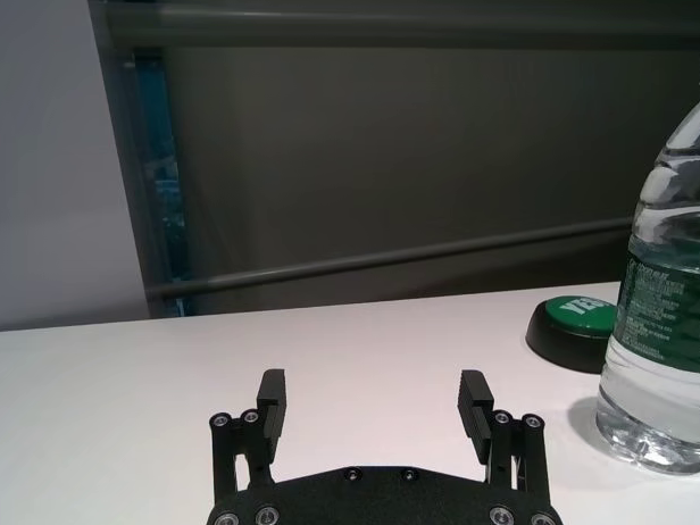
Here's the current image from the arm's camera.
closer one? point <431, 72> / point <351, 519> Answer: point <351, 519>
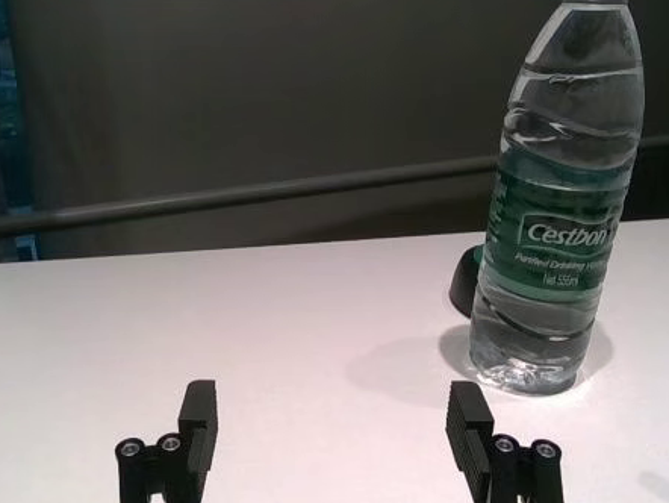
closer one? point <136, 305> / point <489, 147> Answer: point <136, 305>
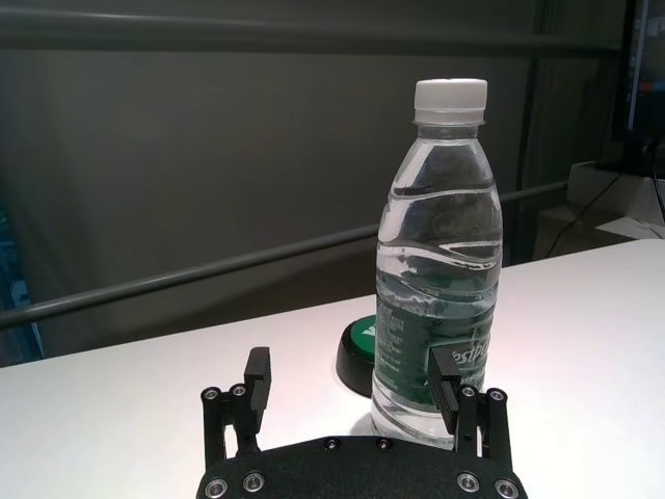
closer one? point <416, 220> / point <528, 50> Answer: point <416, 220>
